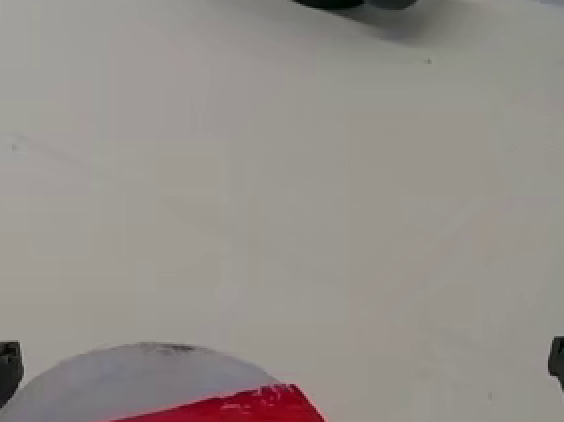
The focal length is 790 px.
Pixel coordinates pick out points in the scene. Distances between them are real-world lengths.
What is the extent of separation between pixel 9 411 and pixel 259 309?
0.886 ft

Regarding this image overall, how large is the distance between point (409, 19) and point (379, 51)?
0.06 metres

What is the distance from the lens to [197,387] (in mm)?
83

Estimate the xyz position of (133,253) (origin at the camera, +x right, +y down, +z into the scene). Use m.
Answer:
(-0.072, 0.020, 0.374)

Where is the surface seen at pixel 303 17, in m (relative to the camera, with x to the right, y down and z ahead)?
(0.015, -0.146, 0.619)

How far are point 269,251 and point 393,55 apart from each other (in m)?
0.24

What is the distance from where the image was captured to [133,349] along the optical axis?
0.286 ft

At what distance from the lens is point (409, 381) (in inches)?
12.42

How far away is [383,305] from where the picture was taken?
13.86 inches

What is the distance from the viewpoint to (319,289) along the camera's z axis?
359 mm

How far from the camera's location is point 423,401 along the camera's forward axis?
0.31m

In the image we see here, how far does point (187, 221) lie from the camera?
0.40 m

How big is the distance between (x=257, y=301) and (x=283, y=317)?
0.01 metres

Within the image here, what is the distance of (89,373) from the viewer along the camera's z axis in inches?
3.30

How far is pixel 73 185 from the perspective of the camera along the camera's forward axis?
41.9 cm

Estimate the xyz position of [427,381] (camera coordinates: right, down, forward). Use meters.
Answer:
(0.058, 0.068, 0.316)
